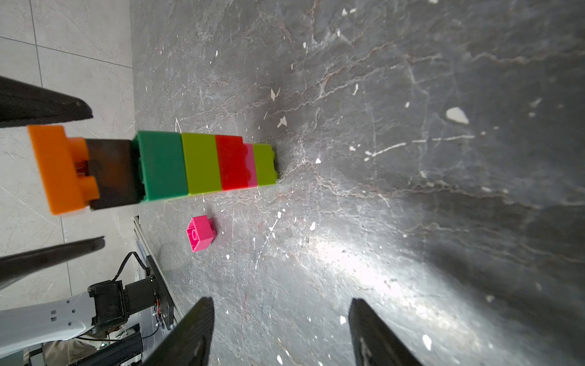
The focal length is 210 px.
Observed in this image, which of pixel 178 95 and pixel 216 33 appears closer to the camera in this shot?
pixel 216 33

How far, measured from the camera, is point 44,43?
49.0 centimetres

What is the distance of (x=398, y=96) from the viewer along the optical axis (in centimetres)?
11.3

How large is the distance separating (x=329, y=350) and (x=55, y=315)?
1.654 feet

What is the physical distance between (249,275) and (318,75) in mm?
190

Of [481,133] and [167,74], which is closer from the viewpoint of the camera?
[481,133]

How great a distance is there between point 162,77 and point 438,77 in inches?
16.87

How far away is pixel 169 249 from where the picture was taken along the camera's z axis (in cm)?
43.4

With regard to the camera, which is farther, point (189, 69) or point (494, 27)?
point (189, 69)

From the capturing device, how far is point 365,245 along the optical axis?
0.434ft

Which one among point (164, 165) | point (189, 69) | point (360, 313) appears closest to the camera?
point (360, 313)

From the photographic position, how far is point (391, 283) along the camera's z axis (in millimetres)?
123

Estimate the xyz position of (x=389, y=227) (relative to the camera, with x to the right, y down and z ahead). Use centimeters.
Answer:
(5.4, 2.3, 12.1)

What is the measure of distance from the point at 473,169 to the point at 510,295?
0.05 m

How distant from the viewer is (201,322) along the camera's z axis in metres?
0.08

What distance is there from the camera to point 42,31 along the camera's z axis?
0.48 m

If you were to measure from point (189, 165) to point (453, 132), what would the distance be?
12.9 cm

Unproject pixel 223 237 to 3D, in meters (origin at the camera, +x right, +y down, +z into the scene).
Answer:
(-0.086, 0.062, 0.261)

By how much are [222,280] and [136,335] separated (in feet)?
2.61

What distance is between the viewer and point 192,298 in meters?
0.36

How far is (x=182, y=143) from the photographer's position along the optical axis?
0.11 m

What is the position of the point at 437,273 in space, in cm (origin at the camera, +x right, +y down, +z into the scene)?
(7.1, 4.1, 10.7)

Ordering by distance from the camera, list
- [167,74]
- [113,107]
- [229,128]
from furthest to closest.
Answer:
1. [113,107]
2. [167,74]
3. [229,128]
